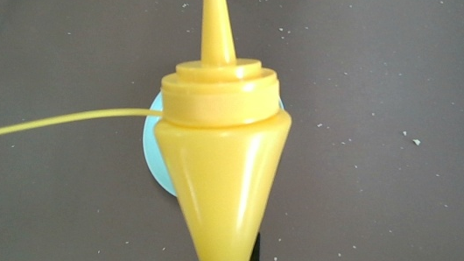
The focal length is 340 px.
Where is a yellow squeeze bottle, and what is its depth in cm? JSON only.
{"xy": [221, 130], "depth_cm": 10.4}
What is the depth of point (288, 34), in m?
0.505
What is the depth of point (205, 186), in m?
0.107
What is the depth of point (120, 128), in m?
0.510
